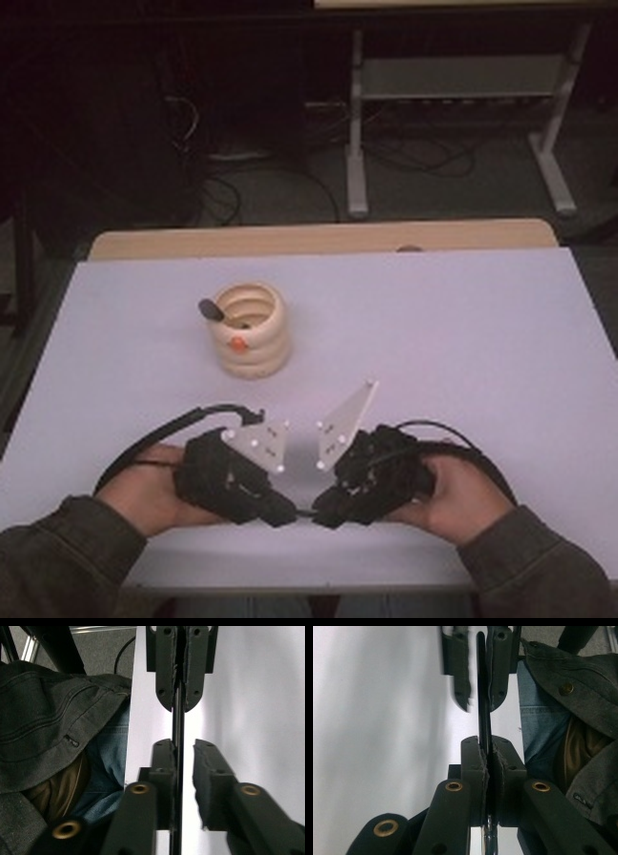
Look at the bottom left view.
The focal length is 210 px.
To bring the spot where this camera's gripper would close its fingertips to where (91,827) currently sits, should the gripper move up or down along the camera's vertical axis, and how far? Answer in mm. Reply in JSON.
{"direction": "down", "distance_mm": 17}

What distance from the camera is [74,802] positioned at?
273mm

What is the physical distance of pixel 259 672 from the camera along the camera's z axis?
0.18 metres

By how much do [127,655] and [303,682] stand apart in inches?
34.55

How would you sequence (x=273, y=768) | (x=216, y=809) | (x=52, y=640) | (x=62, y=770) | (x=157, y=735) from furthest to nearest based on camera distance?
(x=52, y=640) → (x=62, y=770) → (x=157, y=735) → (x=273, y=768) → (x=216, y=809)

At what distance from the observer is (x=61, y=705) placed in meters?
0.28

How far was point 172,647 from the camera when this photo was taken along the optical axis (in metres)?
0.08

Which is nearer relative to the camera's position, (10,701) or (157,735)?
(157,735)

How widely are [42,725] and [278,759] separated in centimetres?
26.6

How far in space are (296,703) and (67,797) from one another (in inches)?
10.56

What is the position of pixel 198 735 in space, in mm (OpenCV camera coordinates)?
(40, -4, 176)

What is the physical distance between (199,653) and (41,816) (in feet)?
0.79

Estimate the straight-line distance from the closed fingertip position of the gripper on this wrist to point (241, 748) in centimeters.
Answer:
8.0

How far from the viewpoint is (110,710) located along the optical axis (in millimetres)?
285

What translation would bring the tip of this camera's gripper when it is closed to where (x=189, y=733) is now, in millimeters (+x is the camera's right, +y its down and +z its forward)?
(18, -13, 67)

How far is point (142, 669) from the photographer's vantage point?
209 mm

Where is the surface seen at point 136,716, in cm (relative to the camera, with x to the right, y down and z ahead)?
(-1.4, -2.2, 19.3)

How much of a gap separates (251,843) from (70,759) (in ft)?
0.80

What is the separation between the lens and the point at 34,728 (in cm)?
26.6

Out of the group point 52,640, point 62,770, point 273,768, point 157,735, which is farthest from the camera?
point 52,640

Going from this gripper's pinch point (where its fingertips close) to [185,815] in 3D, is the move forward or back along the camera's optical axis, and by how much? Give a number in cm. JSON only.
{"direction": "forward", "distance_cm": 4.6}

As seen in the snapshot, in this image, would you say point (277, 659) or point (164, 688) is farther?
point (277, 659)

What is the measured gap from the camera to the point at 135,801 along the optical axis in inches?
2.44

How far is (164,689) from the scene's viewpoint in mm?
86

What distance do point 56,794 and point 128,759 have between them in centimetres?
13.2

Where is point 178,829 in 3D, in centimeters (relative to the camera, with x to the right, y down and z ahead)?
(1.1, 3.6, 8.2)

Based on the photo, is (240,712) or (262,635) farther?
(262,635)
